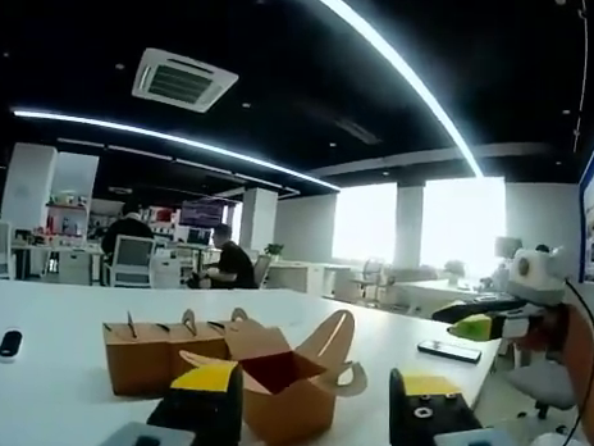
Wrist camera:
[request] Estimate the distance between the camera and the spot at pixel [419, 26].
A) 1.5 m
B) 1.1 m
[reply] A)
[request] Going by depth from the camera, is the spot at pixel [120, 249] the nearer one relative to the spot at pixel [470, 363]?
A) No
B) Yes
[reply] A)
[request] Please report the distance between the lens and the spot at pixel [160, 347].
A) 0.3 m
B) 0.7 m
[reply] A)
[request] Which of the spot at pixel [113, 136] or the spot at pixel [375, 369] is the shorter distance from the camera?
A) the spot at pixel [113, 136]
B) the spot at pixel [375, 369]
[reply] B)
[request] Check: the spot at pixel [346, 117] nearer than 5.9 m to camera?
A) Yes
B) No
[reply] A)
[request] What is the Euclidean distance between the spot at pixel [113, 136] and the spot at pixel [160, 347]?
A) 10.1 m
B) 21.6 m
C) 2.2 m
D) 4.8 m
[reply] D)
[request] distance from the spot at pixel [346, 117] to the spot at pixel [470, 363]?
A) 3.3 m
B) 5.4 m
C) 2.0 m
[reply] A)
